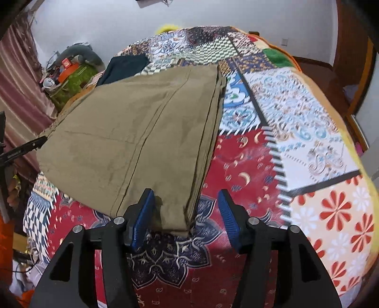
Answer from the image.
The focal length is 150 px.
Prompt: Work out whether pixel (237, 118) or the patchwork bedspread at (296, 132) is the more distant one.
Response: pixel (237, 118)

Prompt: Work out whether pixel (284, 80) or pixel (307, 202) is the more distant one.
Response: pixel (284, 80)

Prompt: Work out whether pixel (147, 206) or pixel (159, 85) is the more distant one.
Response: pixel (159, 85)

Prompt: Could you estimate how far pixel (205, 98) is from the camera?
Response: 0.215 meters

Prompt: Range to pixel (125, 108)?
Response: 0.195 meters

